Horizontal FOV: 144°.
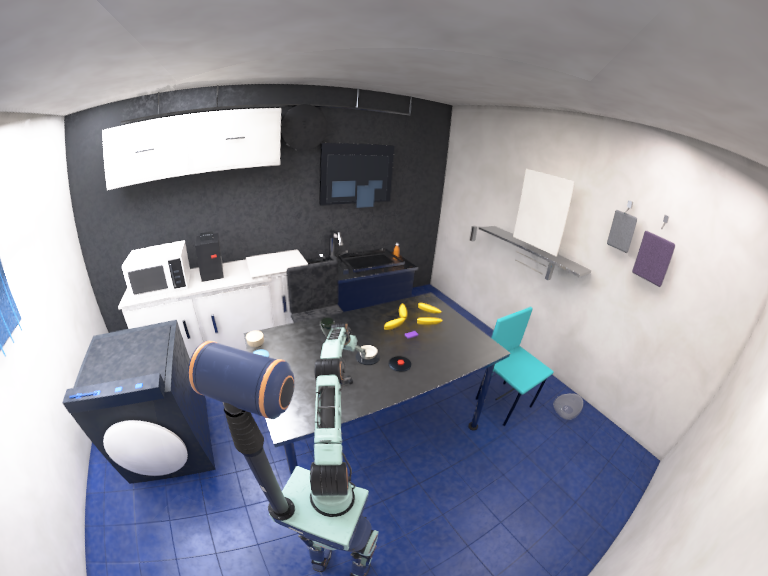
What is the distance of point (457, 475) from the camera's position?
1946mm

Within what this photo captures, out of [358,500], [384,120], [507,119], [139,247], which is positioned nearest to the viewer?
[358,500]

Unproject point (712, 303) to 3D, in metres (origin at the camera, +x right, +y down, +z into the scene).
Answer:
(2.559, 0.121, 1.387)

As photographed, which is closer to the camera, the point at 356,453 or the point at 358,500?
the point at 358,500

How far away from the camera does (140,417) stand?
1.300 metres

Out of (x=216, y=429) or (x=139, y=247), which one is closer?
(x=216, y=429)

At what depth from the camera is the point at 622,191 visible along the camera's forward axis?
198.5 centimetres

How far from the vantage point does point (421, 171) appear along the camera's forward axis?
378.8 centimetres

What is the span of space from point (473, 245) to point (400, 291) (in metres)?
1.116

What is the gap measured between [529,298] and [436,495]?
2.288 metres

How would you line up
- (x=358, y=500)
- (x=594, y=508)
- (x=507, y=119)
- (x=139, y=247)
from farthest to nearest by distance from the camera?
(x=507, y=119) > (x=139, y=247) > (x=594, y=508) > (x=358, y=500)

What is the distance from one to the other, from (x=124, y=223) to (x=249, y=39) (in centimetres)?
232.5

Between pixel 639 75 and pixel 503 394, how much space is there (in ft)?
8.437

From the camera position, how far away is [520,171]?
9.589ft

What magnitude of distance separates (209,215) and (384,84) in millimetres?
2225

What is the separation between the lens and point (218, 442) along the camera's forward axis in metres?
1.981

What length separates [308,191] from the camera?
3.200m

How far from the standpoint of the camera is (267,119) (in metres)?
2.336

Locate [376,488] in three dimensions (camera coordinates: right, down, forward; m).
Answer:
(-0.053, 1.410, 1.835)

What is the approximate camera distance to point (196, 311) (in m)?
2.405

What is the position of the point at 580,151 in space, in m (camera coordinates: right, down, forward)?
(1.832, -1.273, 2.247)

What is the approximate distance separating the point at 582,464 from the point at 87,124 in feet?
18.002
